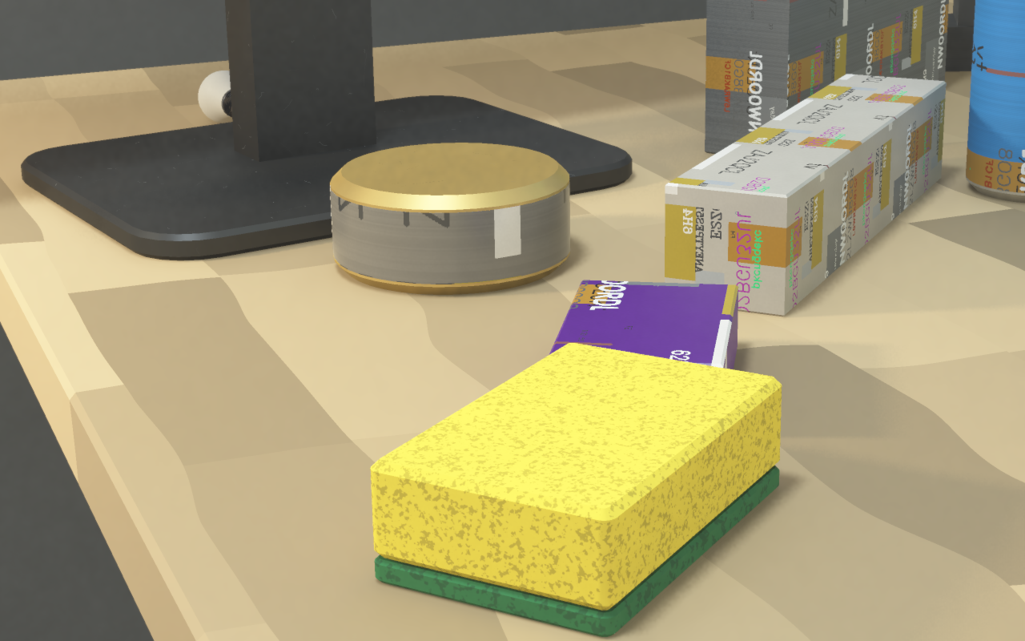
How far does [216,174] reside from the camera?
2.615 feet

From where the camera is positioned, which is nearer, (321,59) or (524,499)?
(524,499)

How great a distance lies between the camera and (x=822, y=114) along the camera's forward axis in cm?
74.0

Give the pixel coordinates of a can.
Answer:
(451, 218)

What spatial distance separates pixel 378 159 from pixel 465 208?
6.4 cm

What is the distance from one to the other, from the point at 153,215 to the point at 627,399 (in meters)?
0.306

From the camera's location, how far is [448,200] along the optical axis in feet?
2.162

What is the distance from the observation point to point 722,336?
22.00 inches

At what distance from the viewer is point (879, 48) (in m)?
0.901

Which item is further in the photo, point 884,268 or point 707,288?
point 884,268

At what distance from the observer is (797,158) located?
67.5cm

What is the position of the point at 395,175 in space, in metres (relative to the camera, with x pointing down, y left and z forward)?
(-0.051, 0.041, 0.688)

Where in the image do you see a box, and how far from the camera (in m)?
(805,190), 0.644 m

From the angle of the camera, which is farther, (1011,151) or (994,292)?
(1011,151)

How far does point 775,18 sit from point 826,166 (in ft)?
0.570

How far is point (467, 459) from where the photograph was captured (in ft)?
1.481

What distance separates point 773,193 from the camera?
2.070 ft

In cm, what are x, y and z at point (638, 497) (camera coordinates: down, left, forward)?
(3.9, -2.8, 43.3)

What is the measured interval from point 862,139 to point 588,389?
0.809 ft
